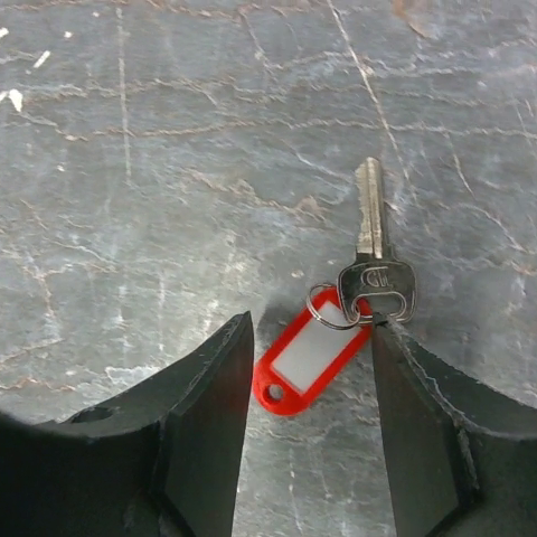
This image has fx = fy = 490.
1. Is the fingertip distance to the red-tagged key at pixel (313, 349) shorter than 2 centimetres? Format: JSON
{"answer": true}
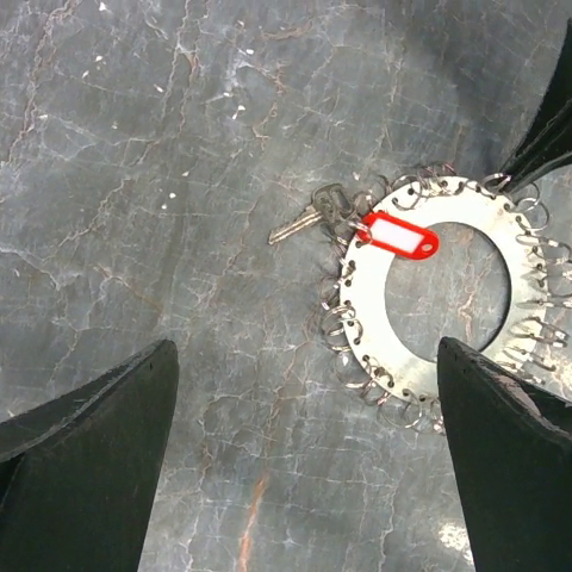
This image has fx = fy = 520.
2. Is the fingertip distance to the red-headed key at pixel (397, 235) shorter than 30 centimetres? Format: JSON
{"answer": true}
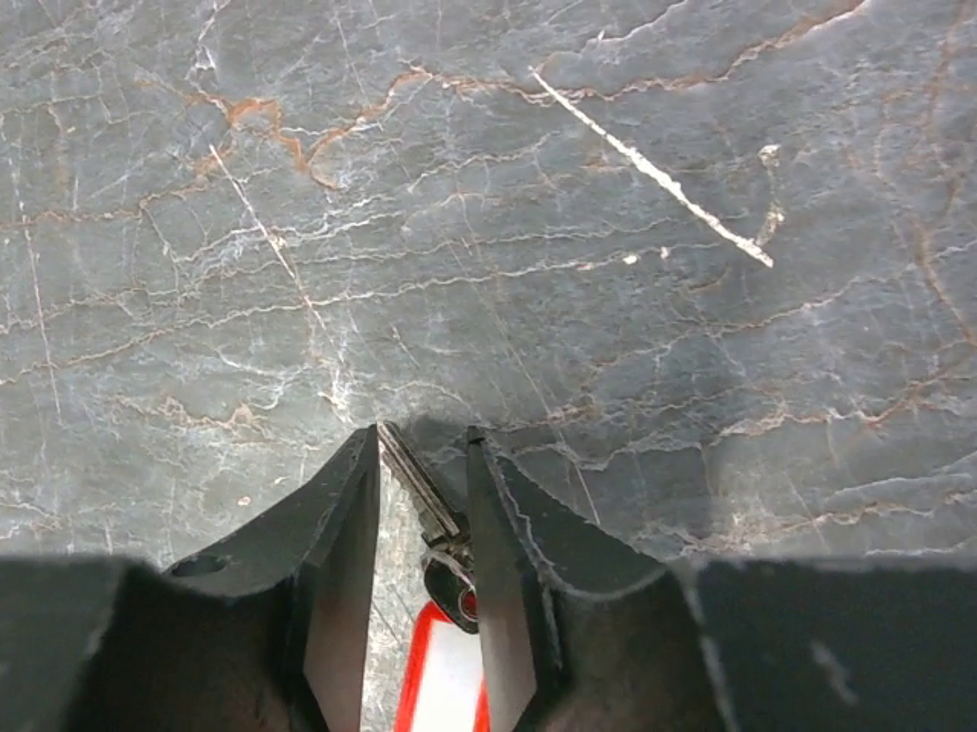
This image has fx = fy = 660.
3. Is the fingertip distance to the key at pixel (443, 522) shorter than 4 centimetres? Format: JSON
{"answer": true}
